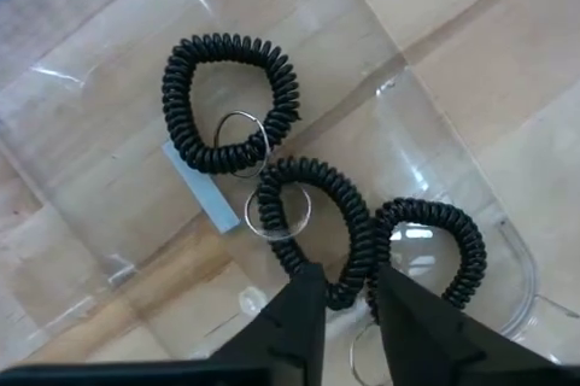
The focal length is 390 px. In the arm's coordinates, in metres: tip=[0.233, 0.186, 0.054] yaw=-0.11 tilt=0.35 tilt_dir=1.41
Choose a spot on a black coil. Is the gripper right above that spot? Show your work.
Black coil: pixel (227, 158)
Where the gripper would land: (346, 267)
Offset right in the image ≈ -0.044 m
Offset up in the image ≈ 0.039 m
Image right, in the arm's axes = (cos(yaw), sin(yaw)) = (cos(-0.11), sin(-0.11)) = (0.994, -0.110)
Image up, in the arm's axes = (-sin(yaw), cos(yaw)) = (0.110, 0.994)
Move = offset right * image right + offset up * image up = -0.044 * (0.994, -0.110) + 0.039 * (0.110, 0.994) = (-0.039, 0.044) m
Goal = tip + move = (0.233, 0.186) + (-0.039, 0.044) = (0.194, 0.230) m
Distance to move = sqrt((-0.039)^2 + 0.044^2) = 0.059 m
Lined up (within 0.02 m)? 0.059 >= 0.02, so no
